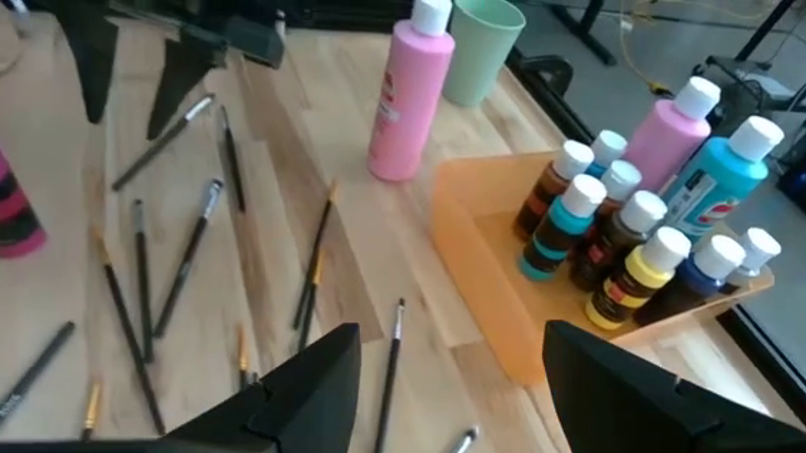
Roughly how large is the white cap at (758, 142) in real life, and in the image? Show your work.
Actual size ≈ 2.9 cm
Edge pixels: (741, 124), (769, 153)
Apparent size = √((769 − 741)² + (153 − 124)²) = 40 px
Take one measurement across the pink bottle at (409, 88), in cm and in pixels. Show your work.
Actual size ≈ 4.8 cm
Edge pixels: (384, 83), (440, 95)
Apparent size = √((440 − 384)² + (95 − 83)²) = 57 px
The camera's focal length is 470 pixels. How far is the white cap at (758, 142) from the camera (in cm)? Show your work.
Distance from the camera = focal length × actual size ÷ apparent size = 470 × 2.9 ÷ 40 = 34.1 cm
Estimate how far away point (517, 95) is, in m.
0.619
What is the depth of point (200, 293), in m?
0.325
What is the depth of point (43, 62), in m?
0.435
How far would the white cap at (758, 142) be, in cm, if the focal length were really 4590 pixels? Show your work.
Distance from the camera = focal length × actual size ÷ apparent size = 4590 × 2.9 ÷ 40 = 332.8 cm
